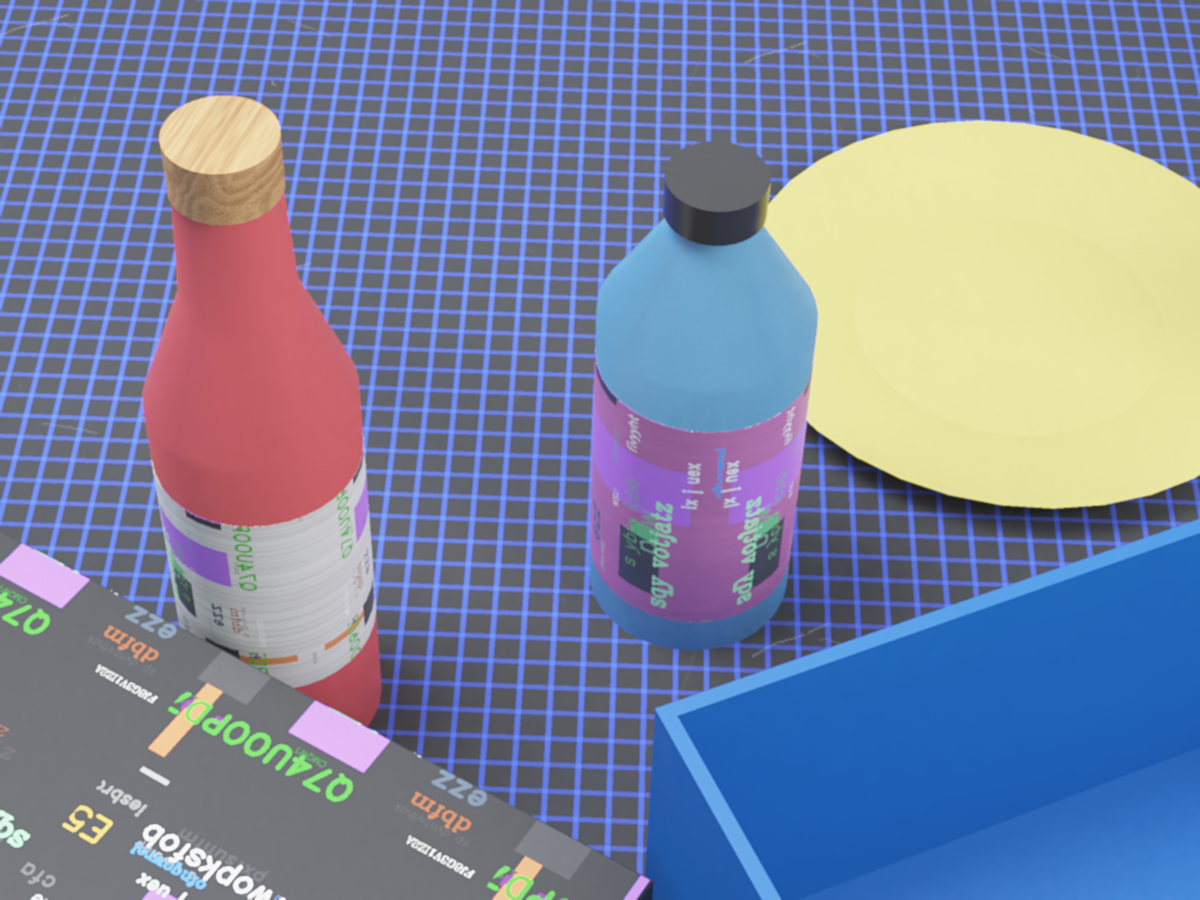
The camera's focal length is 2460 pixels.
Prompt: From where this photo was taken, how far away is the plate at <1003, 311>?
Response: 90 cm

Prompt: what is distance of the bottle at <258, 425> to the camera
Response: 66 cm

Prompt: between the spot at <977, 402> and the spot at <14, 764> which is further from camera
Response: the spot at <977, 402>

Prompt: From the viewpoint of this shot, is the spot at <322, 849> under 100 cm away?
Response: yes

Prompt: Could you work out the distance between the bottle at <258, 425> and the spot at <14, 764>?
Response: 12 cm

